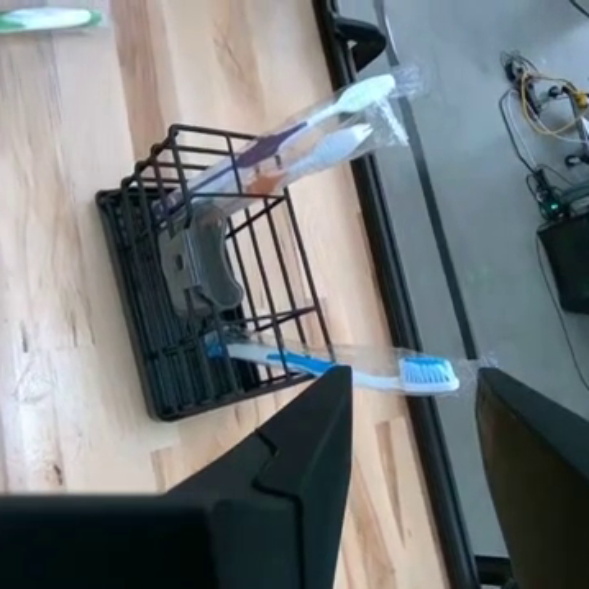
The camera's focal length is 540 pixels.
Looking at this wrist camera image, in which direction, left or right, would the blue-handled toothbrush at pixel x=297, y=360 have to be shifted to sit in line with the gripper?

right

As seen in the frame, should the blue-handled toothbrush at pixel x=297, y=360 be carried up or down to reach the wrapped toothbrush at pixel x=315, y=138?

up

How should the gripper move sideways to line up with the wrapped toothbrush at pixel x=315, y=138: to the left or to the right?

left

